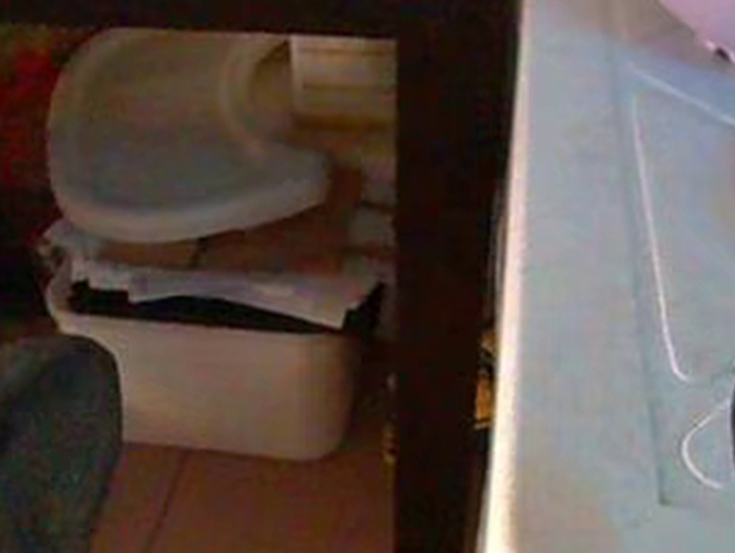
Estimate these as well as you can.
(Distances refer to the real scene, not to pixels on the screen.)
Please compute the straight-line distance between the point at (x=428, y=469) and the point at (x=374, y=207). Round it. Spell it out.
Answer:
twenty-nine centimetres
Tell me how much more distant the point at (x=600, y=154) is than the point at (x=27, y=367). Round it. Spell it out.
Answer:
eighteen centimetres
I want to know how far the point at (x=27, y=367) is from the point at (x=539, y=542). Round it. Spell it out.
Answer:
ten centimetres
